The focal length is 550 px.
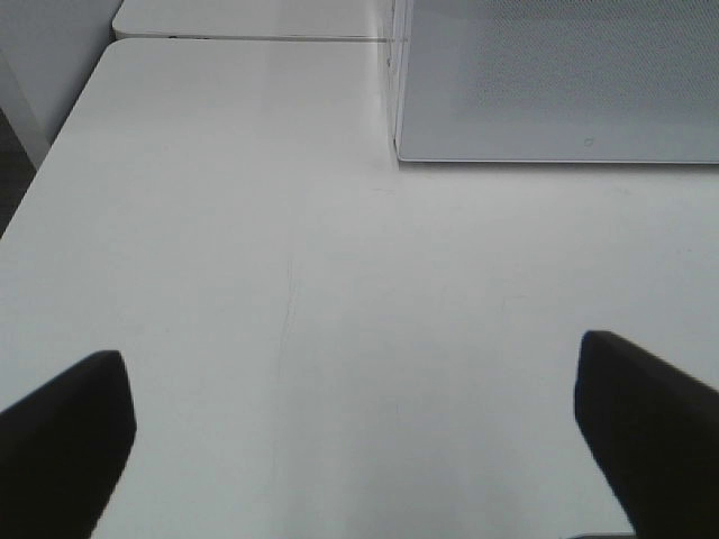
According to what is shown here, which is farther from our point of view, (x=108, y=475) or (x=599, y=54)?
(x=599, y=54)

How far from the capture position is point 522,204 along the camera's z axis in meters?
0.51

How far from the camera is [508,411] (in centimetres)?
37.7

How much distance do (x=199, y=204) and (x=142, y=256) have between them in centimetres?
7.3

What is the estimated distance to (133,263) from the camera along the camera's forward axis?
468mm

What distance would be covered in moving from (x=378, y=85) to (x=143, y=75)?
282 mm

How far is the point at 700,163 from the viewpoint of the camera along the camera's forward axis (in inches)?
21.15

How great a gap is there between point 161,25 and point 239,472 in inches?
25.05

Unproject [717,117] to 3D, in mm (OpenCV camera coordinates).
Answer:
(320, -113, 497)

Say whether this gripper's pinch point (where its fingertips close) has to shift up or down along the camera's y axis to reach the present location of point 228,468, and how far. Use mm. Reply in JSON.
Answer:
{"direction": "down", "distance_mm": 110}

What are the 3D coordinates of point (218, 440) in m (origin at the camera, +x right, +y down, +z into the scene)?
(-0.091, 0.128, 0.365)

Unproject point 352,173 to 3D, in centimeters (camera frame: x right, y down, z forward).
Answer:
(-0.5, -7.0, 54.4)

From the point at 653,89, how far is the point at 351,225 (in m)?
0.28

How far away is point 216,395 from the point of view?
0.39 metres

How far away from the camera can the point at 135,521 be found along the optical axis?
332 mm

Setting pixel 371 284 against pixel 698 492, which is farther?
pixel 371 284

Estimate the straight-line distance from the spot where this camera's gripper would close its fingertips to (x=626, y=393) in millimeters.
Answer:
53

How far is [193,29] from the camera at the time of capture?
0.75 metres

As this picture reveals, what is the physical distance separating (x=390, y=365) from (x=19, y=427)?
32.7 cm

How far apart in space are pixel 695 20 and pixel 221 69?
49.4 centimetres

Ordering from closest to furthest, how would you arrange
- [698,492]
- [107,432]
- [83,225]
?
1. [698,492]
2. [107,432]
3. [83,225]

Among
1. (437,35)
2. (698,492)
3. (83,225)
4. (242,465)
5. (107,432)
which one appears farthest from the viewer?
(83,225)

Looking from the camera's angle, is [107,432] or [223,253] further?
[223,253]

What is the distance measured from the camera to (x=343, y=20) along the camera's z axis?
0.77 metres

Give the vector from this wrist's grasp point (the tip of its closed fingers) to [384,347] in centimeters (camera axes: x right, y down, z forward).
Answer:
(2.0, 4.4, 29.0)

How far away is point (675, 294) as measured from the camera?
1.440 feet

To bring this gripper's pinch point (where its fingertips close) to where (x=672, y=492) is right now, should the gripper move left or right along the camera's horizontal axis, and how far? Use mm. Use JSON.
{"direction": "right", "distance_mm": 51}
